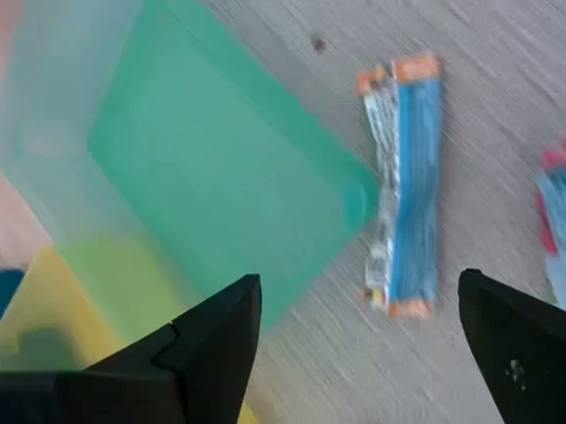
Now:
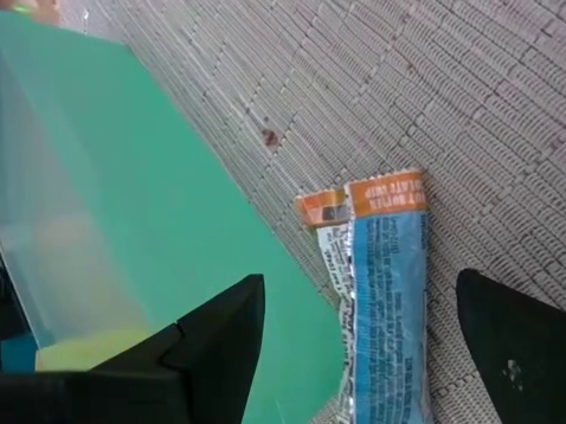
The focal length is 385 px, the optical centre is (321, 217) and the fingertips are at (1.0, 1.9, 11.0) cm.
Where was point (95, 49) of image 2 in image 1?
out of view
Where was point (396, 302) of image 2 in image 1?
[425, 135]
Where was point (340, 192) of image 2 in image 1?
[386, 68]
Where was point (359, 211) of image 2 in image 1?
[400, 78]
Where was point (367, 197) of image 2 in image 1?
[405, 69]
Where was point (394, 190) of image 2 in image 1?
[424, 66]
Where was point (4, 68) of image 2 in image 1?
out of view
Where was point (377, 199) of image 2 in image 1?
[411, 71]
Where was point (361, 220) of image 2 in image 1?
[401, 84]
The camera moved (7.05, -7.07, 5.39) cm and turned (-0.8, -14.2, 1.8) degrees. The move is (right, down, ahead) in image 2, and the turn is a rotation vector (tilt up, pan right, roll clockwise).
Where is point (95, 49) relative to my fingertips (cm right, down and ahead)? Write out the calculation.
In image 1: out of view, so can't triangulate
Estimated depth ≈ 20.6 cm
Right of the camera ≈ -12.3 cm
Down from the camera ≈ -9.1 cm
From the fingertips = (right, down, depth) - fingertips = (-12.3, -9.1, 20.6) - (1.0, 1.9, 11.0) = (-13.3, -11.0, 9.6) cm
Between the fingers? no
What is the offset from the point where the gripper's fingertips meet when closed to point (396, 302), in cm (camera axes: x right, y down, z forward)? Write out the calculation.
In image 1: (425, 135)
Lens distortion: small
With the camera's turn undone = (425, 135) rotated by (0.8, 14.2, -1.8) degrees = (535, 115)
Disparity in y = 115 - 302 = -187 px
Pixels from centre = 115 - 217 = -102 px
Depth = (focal length · move down - pixels from centre · move ahead) / disparity = (385 · (-7.07) - (-102) · 5.39) / (-187) = (-2721.95 - (-549.78)) / (-187) = -2172.17 / (-187) = 11.6 cm
Right of the camera = (x - centre x) · depth / focal length = (396 - 321) · 11.6 / 385 = 2.3 cm
Down from the camera = (y - centre y) · depth / focal length = (302 - 217) · 11.6 / 385 = 2.6 cm
From the fingertips = (right, down, depth) - fingertips = (2.3, 2.6, 11.6) - (1.0, 1.9, 11.0) = (1.3, 0.7, 0.6) cm
Between the fingers? yes
